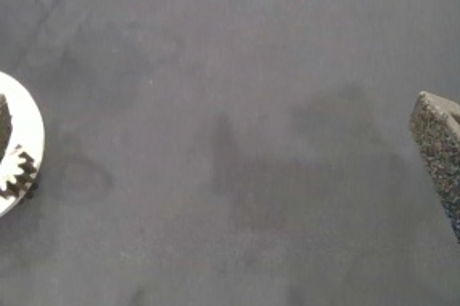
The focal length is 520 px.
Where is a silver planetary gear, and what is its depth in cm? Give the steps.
Position in the image: (18, 172)
Opposite edges: (13, 197), (22, 148)
Span in the image = √((22 − 13)² + (197 − 148)²) = 50 px
Physical span ≈ 3.8 cm
Distance = focal length × physical span / span in the image = 520 × 3.8 / 50 = 39.5 cm
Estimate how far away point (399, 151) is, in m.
0.38
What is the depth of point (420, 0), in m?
0.42
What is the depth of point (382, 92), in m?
0.40
